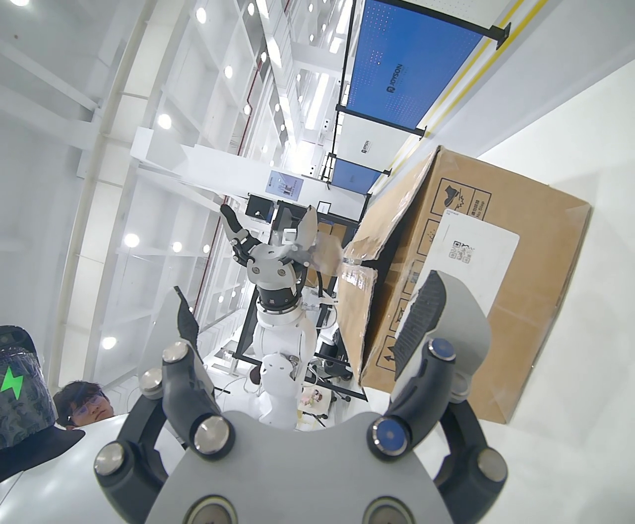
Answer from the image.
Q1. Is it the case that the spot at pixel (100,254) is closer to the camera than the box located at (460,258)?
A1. no

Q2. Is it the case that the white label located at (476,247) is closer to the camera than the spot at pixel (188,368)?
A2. no

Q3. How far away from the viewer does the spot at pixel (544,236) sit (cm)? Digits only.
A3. 21.0

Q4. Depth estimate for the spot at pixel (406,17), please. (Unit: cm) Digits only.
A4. 166.7

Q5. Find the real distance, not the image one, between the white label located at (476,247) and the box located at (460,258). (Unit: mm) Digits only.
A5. 17

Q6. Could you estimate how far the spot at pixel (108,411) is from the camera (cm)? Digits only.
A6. 97.3

